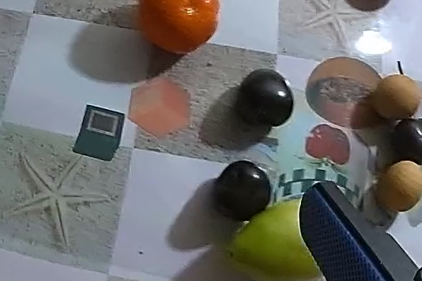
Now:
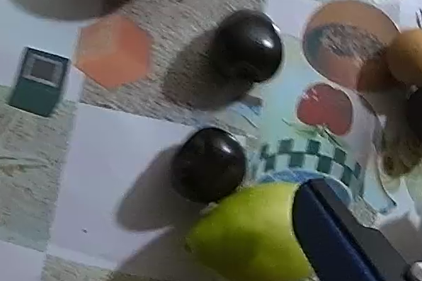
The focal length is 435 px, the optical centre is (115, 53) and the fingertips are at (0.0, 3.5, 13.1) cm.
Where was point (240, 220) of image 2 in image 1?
[272, 227]
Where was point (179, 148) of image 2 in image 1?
[217, 179]
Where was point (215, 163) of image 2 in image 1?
[247, 188]
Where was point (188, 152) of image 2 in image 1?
[225, 180]
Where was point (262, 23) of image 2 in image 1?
[276, 79]
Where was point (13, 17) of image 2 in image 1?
[73, 79]
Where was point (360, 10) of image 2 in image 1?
[350, 64]
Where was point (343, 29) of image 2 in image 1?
[337, 81]
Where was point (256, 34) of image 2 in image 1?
[272, 87]
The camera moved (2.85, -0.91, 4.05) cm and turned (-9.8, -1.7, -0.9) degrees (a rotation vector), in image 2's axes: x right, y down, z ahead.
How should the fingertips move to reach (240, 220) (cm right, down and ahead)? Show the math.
Match in image 1: (272, 227)
Lens distortion: too large to triangulate
Depth by eye ≈ 12.7 cm
Right of the camera ≈ 4.0 cm
Down from the camera ≈ 5.3 cm
From the fingertips = (right, down, depth) − fingertips = (4.0, 5.3, 12.7) − (0.0, 3.5, 13.1) = (4.0, 1.8, -0.4) cm
Would the fingertips close on that exact spot? maybe
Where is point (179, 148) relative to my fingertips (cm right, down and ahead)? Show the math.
Match in image 1: (217, 179)
Lens distortion: too large to triangulate
Depth by eye ≈ 15.0 cm
Right of the camera = (x − centre x) × depth ÷ focal length = (179 − 115) × 15.0 ÷ 435 = 2.2 cm
Down from the camera = (y − centre y) × depth ÷ focal length = (148 − 53) × 15.0 ÷ 435 = 3.3 cm
From the fingertips = (right, down, depth) − fingertips = (2.2, 3.3, 15.0) − (0.0, 3.5, 13.1) = (2.2, -0.2, 1.9) cm
Would the fingertips close on that exact spot? no
